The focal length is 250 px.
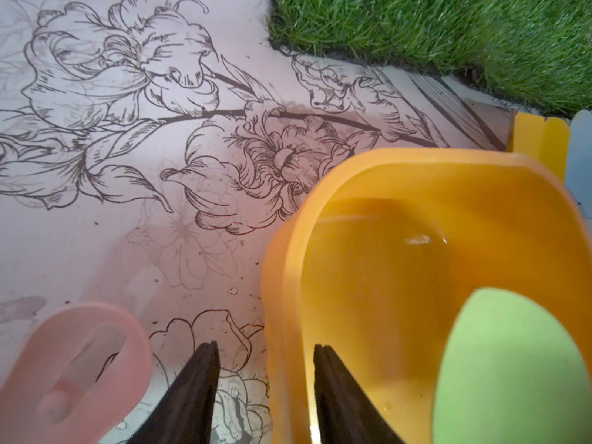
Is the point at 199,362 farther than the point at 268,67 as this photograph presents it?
No

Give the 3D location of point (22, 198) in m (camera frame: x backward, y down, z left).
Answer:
(-0.095, -0.009, 0.119)

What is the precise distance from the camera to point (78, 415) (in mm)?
71

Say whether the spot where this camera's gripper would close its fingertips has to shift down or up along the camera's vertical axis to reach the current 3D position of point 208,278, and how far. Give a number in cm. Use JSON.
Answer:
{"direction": "up", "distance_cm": 2.2}

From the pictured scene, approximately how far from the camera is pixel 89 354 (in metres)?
0.099

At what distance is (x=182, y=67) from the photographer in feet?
0.427

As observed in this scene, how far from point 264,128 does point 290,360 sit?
0.117 metres

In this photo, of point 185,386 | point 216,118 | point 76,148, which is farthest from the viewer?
point 216,118

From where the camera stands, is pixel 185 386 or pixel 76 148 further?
pixel 76 148

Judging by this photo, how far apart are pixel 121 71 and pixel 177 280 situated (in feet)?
0.341

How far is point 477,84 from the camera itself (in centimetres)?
23.0

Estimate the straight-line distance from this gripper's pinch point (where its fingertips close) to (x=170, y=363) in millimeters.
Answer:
52

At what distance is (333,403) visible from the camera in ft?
0.244

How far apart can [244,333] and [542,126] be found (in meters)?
0.264

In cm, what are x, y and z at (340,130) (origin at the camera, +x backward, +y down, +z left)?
(-16.7, -5.6, -2.8)

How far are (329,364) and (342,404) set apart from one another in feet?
0.047

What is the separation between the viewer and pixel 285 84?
15.5cm

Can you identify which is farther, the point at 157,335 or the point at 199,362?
the point at 157,335

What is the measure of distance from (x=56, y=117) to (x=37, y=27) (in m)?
0.043

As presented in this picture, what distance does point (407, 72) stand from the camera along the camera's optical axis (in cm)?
19.8

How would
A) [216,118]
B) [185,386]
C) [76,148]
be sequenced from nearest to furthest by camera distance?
1. [185,386]
2. [76,148]
3. [216,118]

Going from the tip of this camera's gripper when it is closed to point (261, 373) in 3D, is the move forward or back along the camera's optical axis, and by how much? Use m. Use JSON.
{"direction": "forward", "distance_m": 0.032}

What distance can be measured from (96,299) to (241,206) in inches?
3.06

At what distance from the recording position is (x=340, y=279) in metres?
0.146

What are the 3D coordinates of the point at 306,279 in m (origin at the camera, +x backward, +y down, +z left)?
(-0.138, 0.029, -0.005)

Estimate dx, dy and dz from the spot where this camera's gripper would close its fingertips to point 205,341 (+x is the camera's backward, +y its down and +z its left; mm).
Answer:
(-24, 6, 34)

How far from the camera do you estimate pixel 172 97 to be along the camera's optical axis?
12.6 cm
